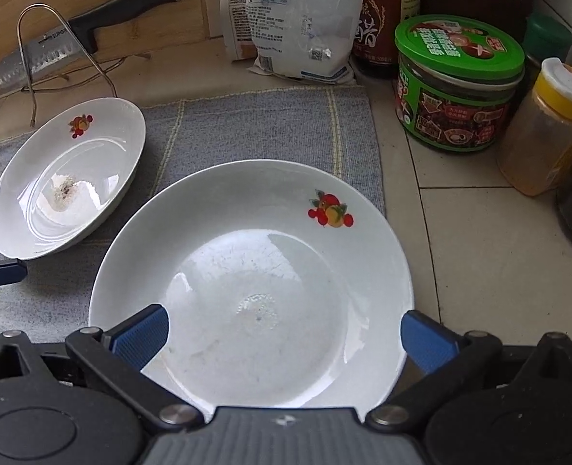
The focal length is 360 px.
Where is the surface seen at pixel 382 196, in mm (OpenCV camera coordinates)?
(67, -25, 245)

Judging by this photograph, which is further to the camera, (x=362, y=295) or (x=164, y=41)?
(x=164, y=41)

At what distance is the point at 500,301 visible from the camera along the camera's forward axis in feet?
0.644

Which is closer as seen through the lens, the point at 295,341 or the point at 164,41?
the point at 295,341

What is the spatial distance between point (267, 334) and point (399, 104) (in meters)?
0.203

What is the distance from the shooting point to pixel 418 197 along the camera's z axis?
0.797ft

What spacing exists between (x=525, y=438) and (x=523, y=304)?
0.620 feet

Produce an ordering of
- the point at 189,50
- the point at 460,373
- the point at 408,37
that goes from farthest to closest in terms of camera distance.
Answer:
the point at 189,50 → the point at 408,37 → the point at 460,373

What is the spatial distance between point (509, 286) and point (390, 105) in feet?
0.605

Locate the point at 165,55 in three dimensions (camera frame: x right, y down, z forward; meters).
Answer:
(-0.151, -0.220, 0.392)

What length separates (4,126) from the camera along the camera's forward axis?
15.35 inches

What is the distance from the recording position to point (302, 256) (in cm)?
22.0

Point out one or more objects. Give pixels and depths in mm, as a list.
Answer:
- lone plate [66, 181]: 292 mm
- yellow-capped jar [549, 127]: 184 mm
- top plate [250, 282]: 217 mm

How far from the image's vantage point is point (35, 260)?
0.255 m

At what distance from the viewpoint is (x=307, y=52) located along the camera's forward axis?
0.943 feet

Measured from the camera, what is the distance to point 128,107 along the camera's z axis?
11.51 inches

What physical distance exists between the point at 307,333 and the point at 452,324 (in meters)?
0.088

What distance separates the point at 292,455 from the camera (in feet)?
0.158
